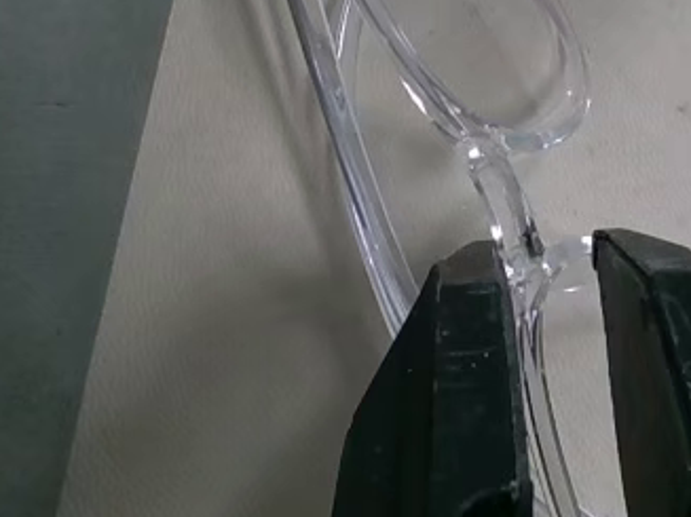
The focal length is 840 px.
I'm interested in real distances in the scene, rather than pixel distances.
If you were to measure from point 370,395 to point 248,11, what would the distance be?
0.07m

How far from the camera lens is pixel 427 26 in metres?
0.13

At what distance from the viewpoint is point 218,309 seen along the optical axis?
0.12 metres

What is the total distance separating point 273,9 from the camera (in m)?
0.13

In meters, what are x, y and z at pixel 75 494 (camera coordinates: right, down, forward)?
(-0.033, 0.029, 0.113)

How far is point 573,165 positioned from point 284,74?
0.151ft

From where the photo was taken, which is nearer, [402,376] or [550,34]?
[402,376]

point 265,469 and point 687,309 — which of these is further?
point 265,469

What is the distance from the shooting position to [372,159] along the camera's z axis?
123 mm

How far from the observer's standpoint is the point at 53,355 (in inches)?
4.19

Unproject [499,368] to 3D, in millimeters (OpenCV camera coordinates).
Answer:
(13, 9, 72)

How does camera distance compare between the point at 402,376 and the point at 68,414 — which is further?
the point at 68,414

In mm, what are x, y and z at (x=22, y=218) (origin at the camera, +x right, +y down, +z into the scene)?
(-37, -5, 103)

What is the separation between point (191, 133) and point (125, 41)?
0.02 meters

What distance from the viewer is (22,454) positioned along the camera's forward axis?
0.10m

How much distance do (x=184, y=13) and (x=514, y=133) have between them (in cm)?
5.3

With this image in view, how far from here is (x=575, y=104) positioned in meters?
0.13

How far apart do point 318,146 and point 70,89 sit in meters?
0.03

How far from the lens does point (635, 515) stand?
0.250 feet

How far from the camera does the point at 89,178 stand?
0.11 m
